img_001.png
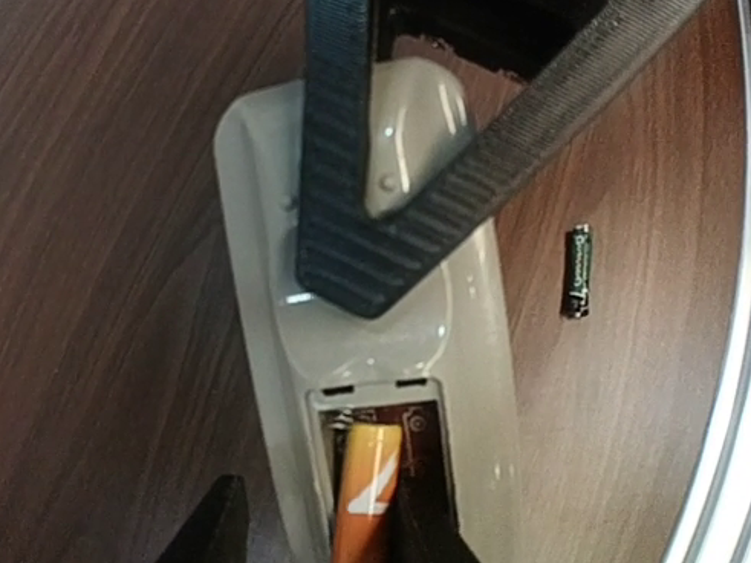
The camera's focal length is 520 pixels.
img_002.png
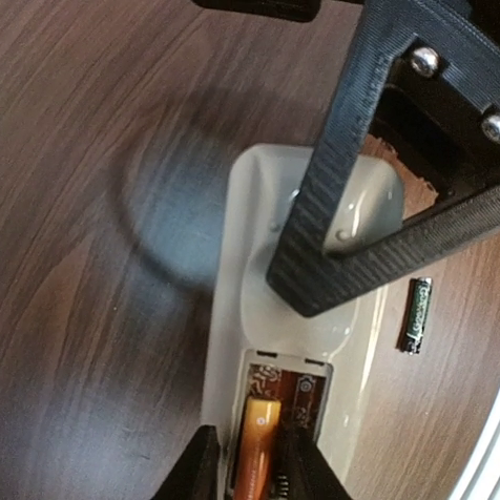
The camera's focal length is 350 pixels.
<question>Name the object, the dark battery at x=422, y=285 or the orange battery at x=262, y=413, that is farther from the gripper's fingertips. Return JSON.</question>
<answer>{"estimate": "dark battery"}</answer>
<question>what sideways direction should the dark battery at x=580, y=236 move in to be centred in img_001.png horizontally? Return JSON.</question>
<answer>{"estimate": "left"}</answer>
